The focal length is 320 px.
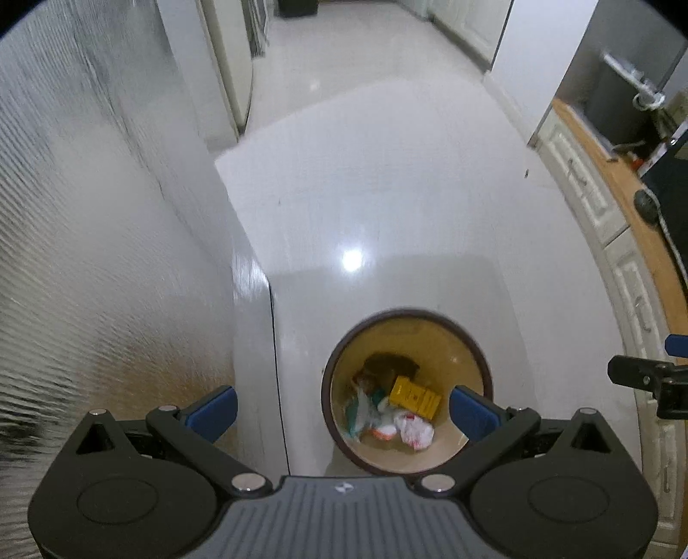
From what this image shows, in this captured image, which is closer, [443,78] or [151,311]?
[151,311]

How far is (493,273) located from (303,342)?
511 millimetres

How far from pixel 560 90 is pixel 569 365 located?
0.883 m

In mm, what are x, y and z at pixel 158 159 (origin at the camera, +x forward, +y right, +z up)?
(189, -136, 114)

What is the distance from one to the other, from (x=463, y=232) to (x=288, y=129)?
25.75 inches

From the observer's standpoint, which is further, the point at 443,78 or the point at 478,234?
the point at 443,78

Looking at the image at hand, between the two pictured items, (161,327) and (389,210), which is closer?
(161,327)

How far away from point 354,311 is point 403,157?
528 mm

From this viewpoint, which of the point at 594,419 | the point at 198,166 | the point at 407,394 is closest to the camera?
the point at 594,419

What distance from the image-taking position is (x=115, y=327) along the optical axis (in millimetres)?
137

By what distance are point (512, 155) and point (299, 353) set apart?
3.213 ft

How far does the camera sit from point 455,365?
0.515 meters

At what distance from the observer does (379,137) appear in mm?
921

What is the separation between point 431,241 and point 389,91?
28.26 inches

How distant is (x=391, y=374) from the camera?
63.0 centimetres

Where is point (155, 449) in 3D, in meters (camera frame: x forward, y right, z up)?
(0.081, -0.058, -0.042)

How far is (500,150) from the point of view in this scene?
929 mm

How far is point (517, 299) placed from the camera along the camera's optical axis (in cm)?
74.3

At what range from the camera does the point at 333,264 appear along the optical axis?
2.516 ft

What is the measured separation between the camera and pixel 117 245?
14.2 centimetres

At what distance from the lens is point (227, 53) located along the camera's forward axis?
660mm

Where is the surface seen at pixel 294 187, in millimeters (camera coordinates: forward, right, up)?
(847, -133, 355)

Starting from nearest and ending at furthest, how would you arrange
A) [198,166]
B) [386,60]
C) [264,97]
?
1. [198,166]
2. [264,97]
3. [386,60]
